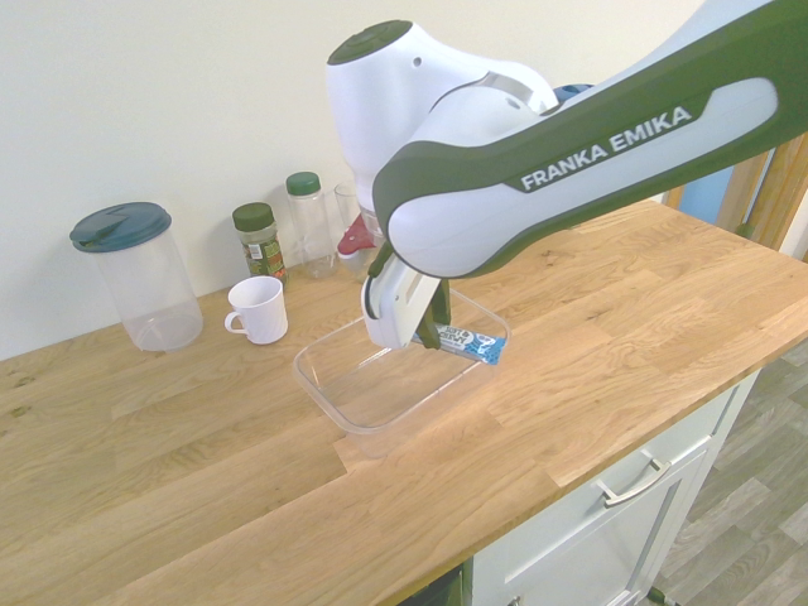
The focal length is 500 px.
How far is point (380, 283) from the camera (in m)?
0.44
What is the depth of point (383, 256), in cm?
43.9
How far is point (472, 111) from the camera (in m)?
0.32
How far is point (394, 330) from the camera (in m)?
0.46
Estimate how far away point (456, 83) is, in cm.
34.7
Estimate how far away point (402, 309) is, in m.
0.46
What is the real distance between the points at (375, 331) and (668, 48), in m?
0.32
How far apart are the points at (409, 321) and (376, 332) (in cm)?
3.4
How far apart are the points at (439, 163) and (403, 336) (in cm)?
22.0
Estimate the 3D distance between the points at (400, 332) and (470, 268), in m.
0.16
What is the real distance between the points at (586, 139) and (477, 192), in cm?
6.2
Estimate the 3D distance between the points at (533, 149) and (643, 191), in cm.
6.0
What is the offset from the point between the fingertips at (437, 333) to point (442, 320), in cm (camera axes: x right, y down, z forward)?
0.6, -1.7, -0.5
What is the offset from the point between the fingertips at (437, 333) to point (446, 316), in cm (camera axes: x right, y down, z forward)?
1.0, -2.2, -1.4
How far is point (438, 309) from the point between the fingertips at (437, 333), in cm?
3.4
